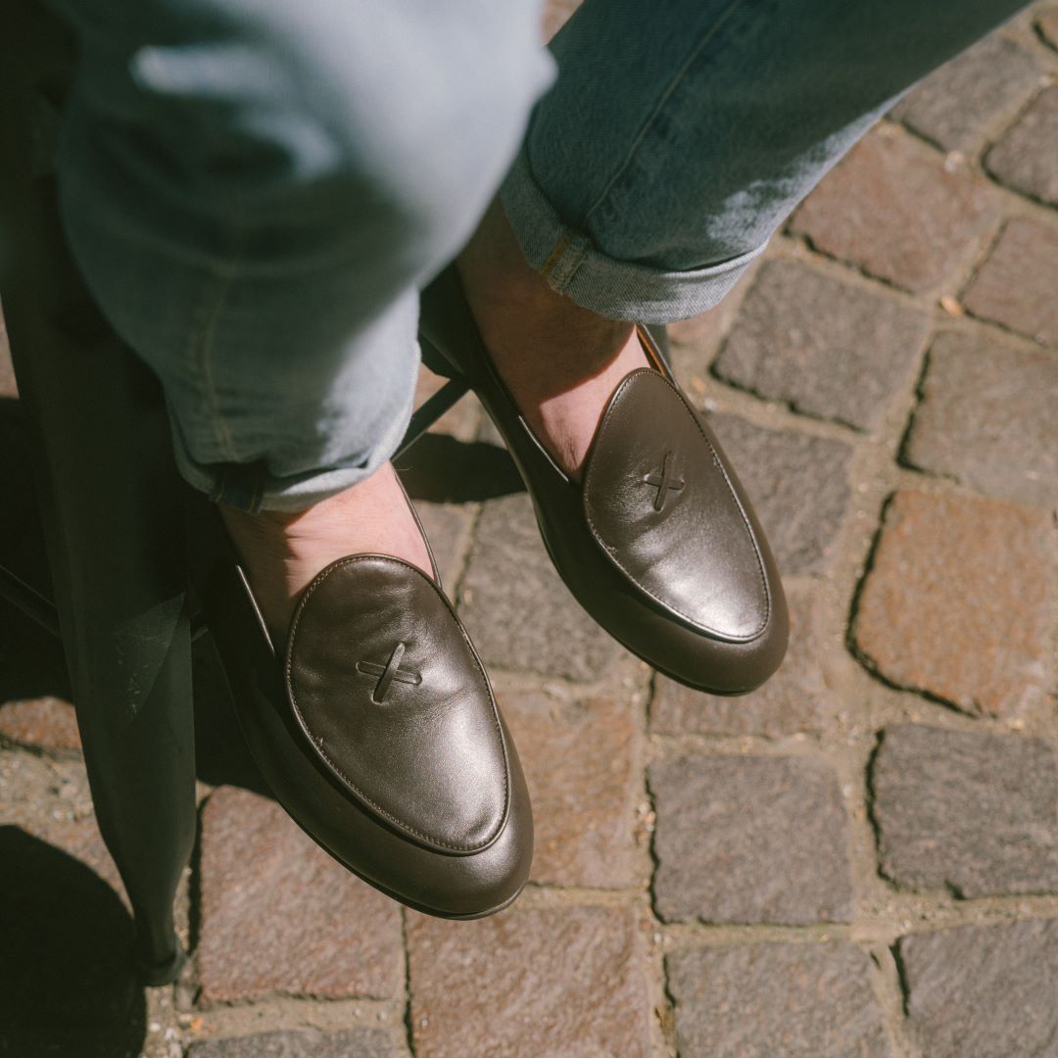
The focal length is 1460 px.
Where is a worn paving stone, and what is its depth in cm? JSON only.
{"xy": [822, 344], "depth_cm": 95.9}
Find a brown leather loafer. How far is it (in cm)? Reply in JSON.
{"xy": [643, 517], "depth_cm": 69.6}
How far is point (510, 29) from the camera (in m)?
0.438
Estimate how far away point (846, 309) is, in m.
0.975
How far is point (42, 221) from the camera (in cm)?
56.6
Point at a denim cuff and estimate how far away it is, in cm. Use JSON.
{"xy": [603, 269], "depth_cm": 64.5}
